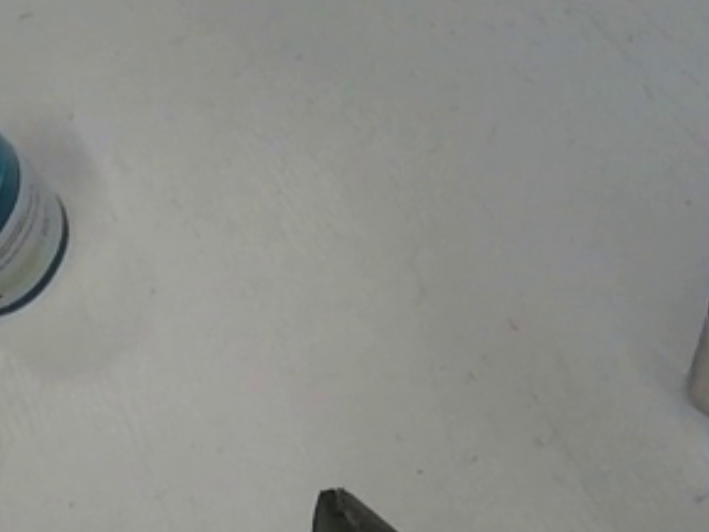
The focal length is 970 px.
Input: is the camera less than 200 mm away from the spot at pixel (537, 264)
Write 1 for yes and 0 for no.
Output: 0
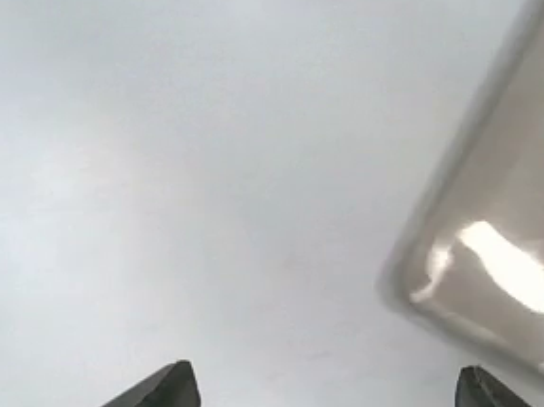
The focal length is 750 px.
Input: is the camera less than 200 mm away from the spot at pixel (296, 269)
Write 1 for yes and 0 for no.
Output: 0
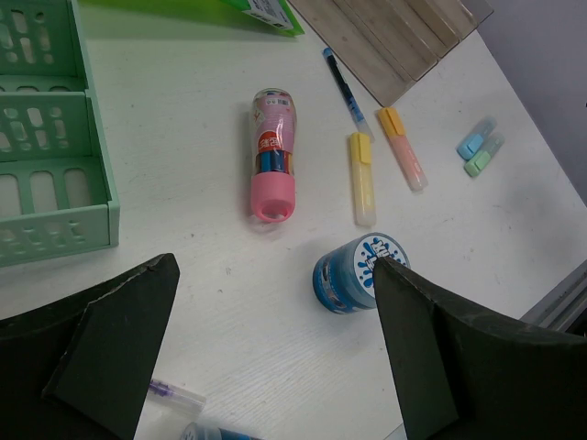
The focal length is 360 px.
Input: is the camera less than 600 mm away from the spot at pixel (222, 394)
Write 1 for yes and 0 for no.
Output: 1
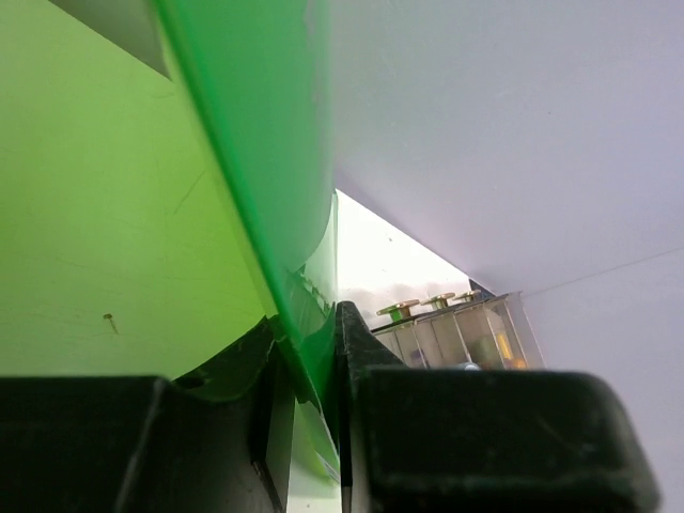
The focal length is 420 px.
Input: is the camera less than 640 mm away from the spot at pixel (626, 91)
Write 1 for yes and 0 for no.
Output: 1
